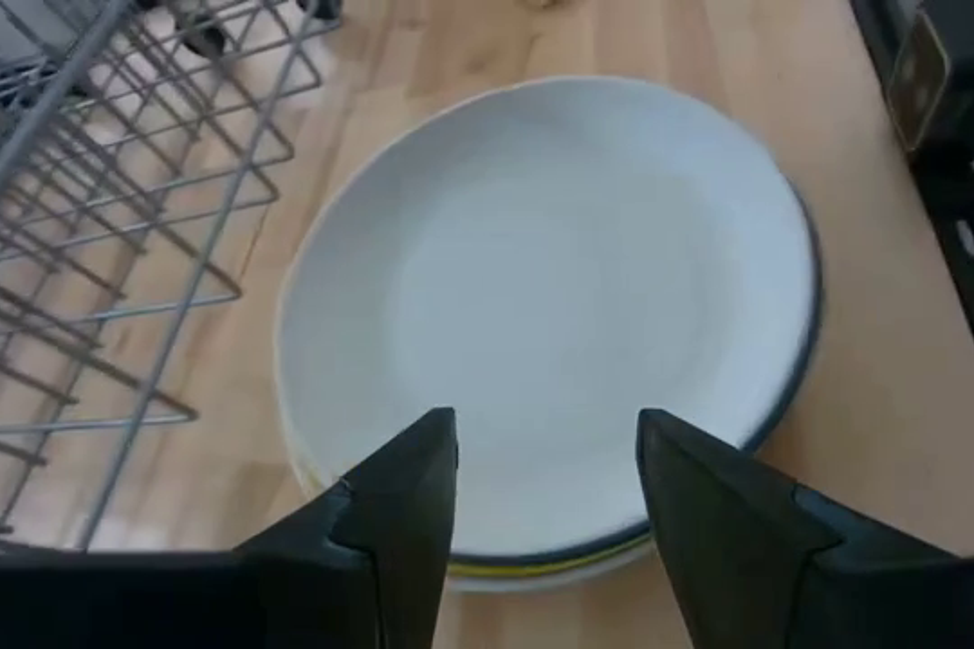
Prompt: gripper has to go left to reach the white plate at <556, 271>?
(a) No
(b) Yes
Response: a

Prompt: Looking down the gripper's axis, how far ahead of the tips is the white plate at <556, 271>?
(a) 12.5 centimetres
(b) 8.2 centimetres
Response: a

